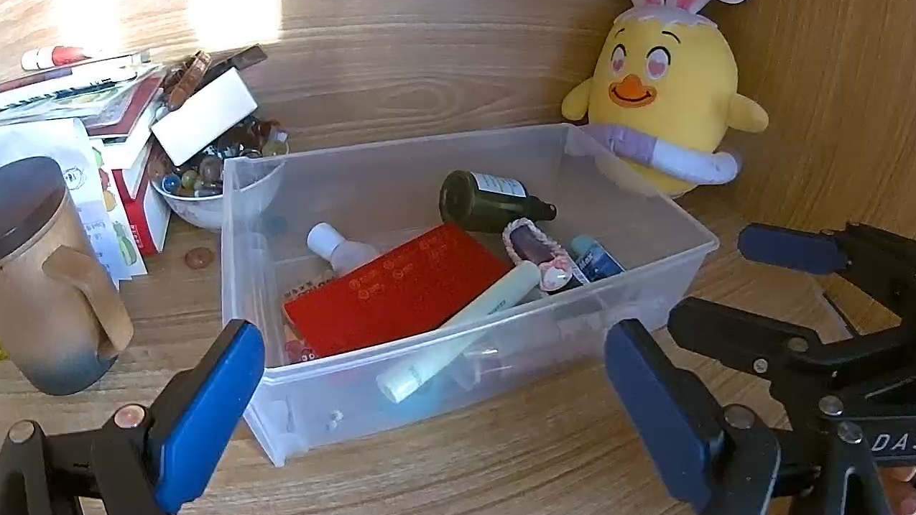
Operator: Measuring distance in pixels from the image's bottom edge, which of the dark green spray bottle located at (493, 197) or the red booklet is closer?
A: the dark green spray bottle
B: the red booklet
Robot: B: the red booklet
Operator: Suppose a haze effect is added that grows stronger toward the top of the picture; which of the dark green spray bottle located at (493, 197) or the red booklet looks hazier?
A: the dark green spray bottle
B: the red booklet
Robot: A: the dark green spray bottle
